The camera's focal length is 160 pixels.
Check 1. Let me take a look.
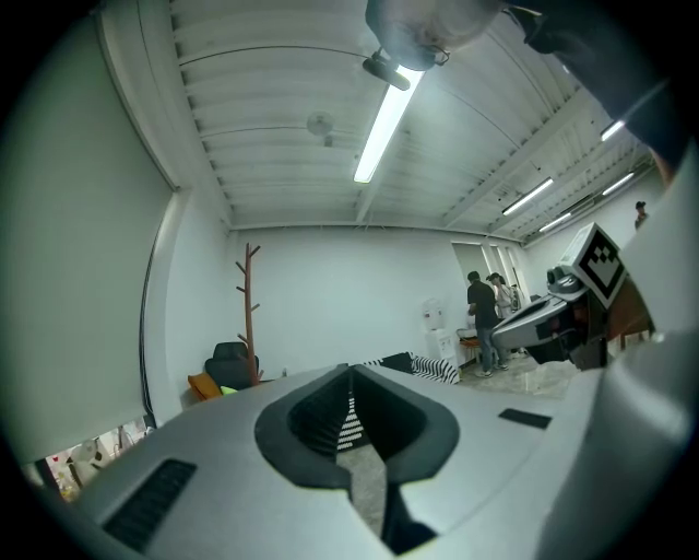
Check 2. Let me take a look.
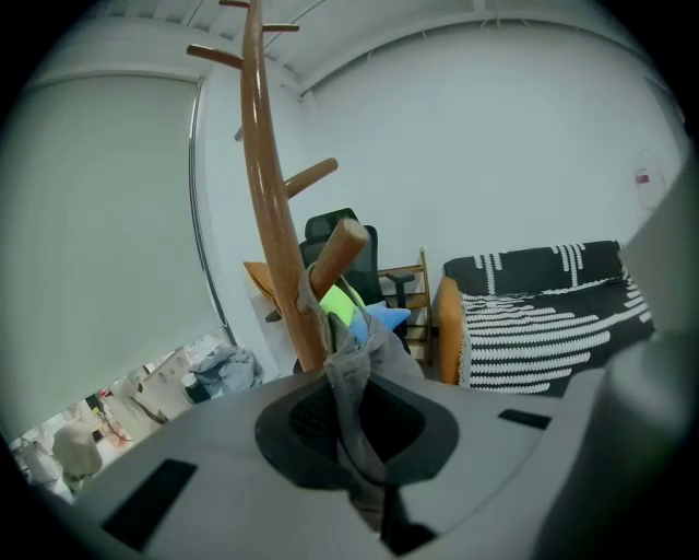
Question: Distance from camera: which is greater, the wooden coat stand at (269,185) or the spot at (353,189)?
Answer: The spot at (353,189)

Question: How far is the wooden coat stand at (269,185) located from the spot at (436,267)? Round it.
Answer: ~1.4 meters

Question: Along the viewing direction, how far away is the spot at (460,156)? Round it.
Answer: ~0.9 meters

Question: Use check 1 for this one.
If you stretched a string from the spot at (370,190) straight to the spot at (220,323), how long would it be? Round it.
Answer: ~2.6 meters

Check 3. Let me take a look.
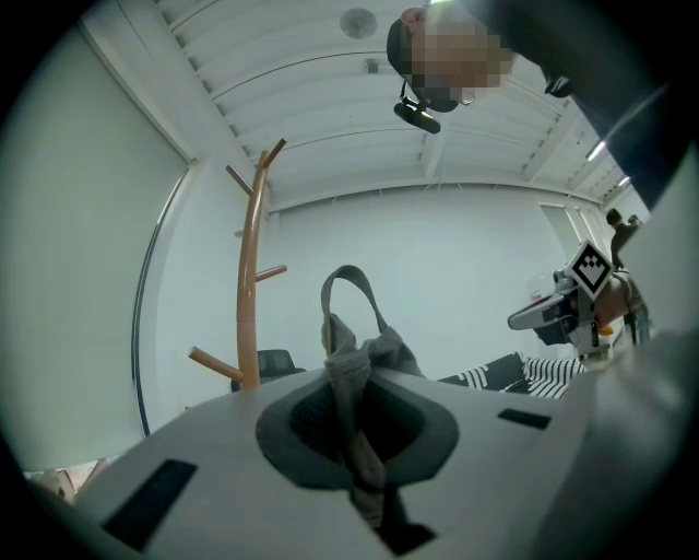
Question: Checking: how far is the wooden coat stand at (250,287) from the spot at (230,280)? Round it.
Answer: ~1.2 meters

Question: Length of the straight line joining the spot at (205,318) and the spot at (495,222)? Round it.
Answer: ~3.1 meters

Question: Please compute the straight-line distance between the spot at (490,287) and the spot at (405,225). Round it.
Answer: ~1.2 meters

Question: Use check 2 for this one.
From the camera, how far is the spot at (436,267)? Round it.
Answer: ~1.2 meters

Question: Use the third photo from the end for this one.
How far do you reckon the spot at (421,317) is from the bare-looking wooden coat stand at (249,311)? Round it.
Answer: ~2.6 meters

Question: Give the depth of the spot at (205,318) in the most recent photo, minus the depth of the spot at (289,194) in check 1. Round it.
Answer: -1.3 meters

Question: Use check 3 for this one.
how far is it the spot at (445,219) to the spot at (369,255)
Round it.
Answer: ~1.1 meters

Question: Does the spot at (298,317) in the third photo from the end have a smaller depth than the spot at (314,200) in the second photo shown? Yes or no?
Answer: No

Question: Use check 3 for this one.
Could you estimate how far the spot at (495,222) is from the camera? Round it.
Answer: ~1.7 meters

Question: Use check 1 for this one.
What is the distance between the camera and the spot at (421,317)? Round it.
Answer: ~2.6 meters

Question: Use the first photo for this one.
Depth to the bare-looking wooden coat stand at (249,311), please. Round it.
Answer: ~0.9 meters

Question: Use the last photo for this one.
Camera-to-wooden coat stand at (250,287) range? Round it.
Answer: ~0.3 meters

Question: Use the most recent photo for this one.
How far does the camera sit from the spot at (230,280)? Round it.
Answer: ~1.2 meters

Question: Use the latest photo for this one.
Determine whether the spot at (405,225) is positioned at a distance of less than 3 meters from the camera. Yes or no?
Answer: Yes

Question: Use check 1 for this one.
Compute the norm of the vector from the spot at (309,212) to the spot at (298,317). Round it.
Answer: ~1.6 meters

